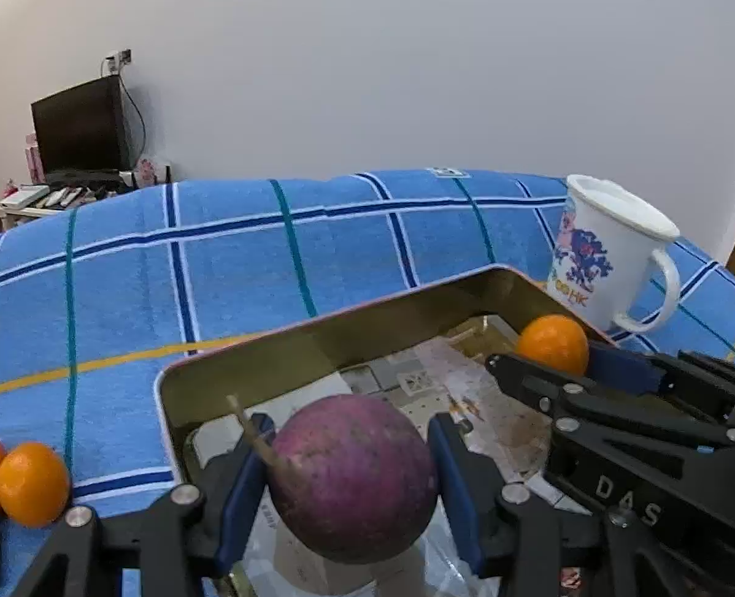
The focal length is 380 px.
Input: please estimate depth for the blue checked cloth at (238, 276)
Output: That's 22.9 centimeters.
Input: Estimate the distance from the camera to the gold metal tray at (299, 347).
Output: 16.5 centimeters.
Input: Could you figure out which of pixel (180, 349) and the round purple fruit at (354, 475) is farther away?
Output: Pixel (180, 349) lies farther out.
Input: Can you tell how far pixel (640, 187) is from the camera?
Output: Its depth is about 93.9 centimeters.
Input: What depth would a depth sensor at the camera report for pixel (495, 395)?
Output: 19.0 centimeters, roughly.
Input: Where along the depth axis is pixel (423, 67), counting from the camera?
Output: About 97.6 centimeters from the camera.
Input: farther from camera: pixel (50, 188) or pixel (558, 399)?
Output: That would be pixel (50, 188).
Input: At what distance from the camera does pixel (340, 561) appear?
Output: 8.6 centimeters, roughly.
